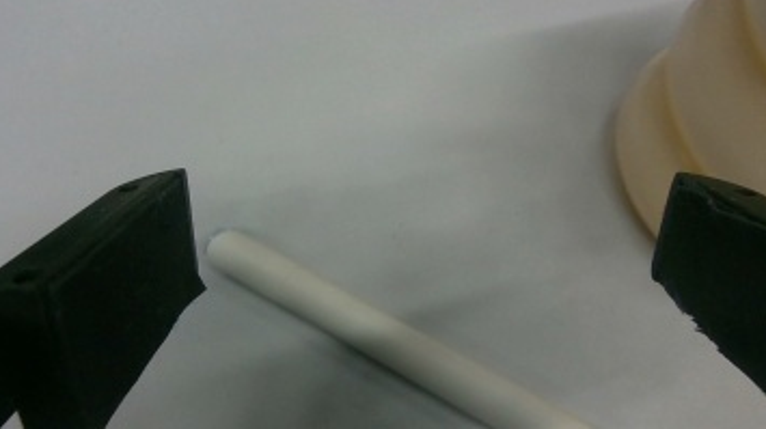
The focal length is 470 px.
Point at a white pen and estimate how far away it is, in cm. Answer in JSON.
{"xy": [387, 335], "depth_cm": 13.8}
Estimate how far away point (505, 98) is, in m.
0.182
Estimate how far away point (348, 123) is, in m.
0.176
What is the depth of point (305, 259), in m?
0.151
